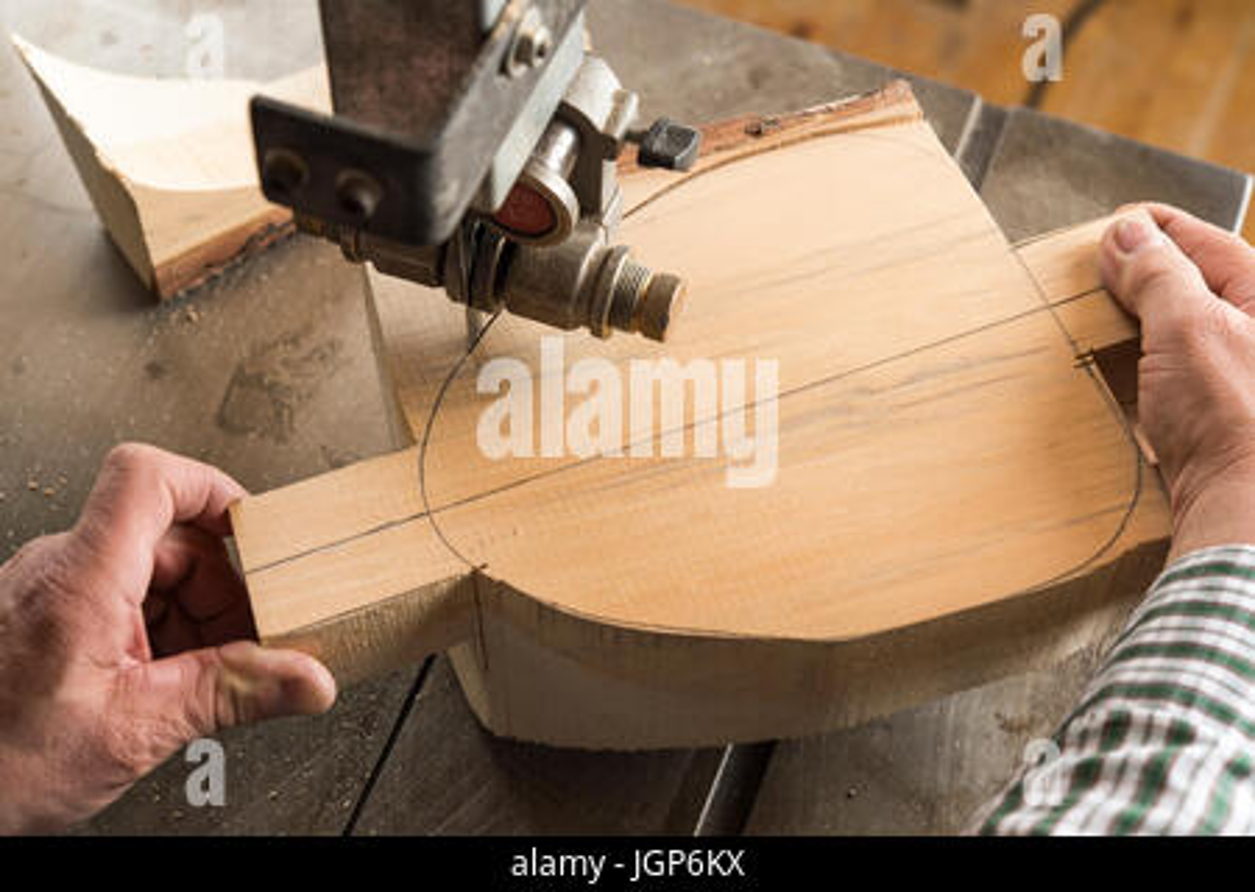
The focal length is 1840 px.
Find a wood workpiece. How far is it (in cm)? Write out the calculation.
Location: (787, 570)
Endpoints: (260, 620), (1130, 335)
Span in pixels = sqrt((1130 - 260)**2 + (620 - 335)**2) = 915 px
True span ~ 40.0 cm
Depth = focal length * true span / span in pixels = 1840 * 40.0 / 915 = 80.4 cm
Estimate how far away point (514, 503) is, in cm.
79.5
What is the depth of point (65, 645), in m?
0.751
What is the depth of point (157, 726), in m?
0.758
